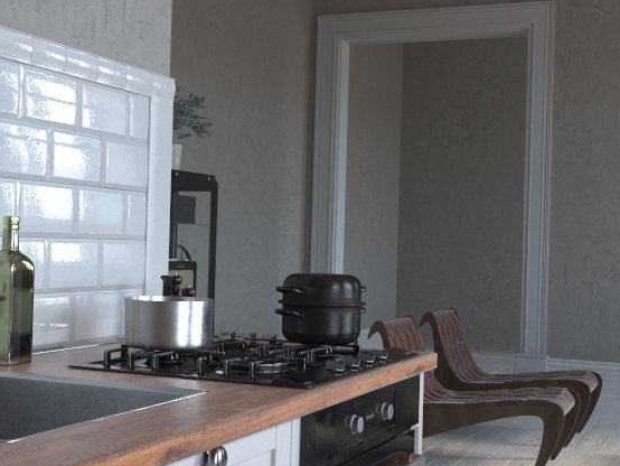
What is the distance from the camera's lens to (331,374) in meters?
1.80

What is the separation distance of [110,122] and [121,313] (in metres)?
0.46

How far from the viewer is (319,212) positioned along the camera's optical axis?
8146 mm

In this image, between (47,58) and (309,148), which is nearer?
(47,58)

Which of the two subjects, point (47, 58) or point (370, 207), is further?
point (370, 207)

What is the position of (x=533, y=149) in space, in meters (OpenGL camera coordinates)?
(1.69, 0.63, -7.43)

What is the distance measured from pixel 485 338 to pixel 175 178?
217 inches

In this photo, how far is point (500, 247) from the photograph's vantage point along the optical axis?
992 centimetres

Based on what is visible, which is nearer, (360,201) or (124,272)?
(124,272)

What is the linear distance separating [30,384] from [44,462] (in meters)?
0.69

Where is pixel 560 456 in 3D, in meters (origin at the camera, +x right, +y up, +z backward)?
(1.33, -1.19, -5.24)

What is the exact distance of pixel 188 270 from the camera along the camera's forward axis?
17.6 ft

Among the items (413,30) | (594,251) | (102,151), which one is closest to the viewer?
(102,151)

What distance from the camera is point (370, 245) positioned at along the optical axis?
966 cm

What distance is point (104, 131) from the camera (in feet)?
7.63

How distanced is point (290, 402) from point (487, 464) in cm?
368

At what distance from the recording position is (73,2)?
2.28 metres

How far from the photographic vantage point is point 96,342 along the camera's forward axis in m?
2.31

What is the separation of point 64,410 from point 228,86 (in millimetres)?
5444

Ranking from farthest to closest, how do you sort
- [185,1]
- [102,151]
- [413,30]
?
[413,30] > [185,1] > [102,151]

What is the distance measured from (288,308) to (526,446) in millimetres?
3761

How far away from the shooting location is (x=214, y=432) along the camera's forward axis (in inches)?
53.0

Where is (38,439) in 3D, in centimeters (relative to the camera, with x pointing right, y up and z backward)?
(-33, -25, -121)
